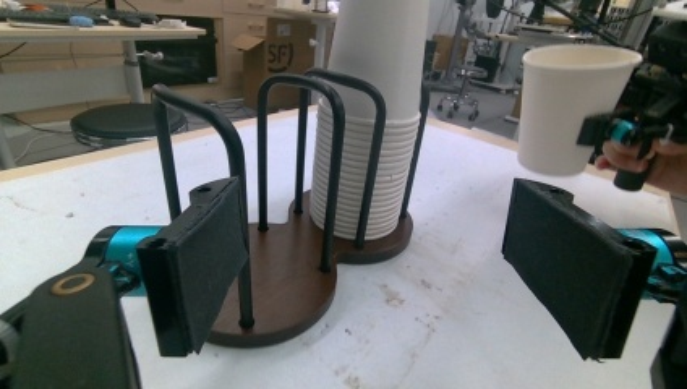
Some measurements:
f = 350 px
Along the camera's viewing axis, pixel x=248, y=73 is 2745 mm out.
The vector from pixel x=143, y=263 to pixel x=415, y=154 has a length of 241 mm.
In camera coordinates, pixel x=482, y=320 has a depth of 229 mm.
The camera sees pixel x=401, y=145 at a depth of 244 mm.
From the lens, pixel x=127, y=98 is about 1969 mm away.
